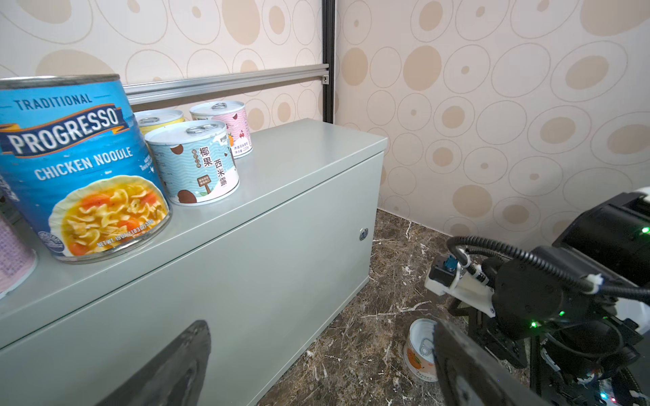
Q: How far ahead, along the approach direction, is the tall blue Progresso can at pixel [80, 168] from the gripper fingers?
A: 7.7 centimeters
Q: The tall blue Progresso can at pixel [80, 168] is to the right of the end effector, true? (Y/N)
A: N
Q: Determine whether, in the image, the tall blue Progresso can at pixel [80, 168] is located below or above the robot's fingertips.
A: above
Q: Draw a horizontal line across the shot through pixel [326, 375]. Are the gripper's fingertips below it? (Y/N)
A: N
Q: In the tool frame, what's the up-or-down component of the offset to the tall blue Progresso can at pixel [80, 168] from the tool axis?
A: 4.2 centimeters up
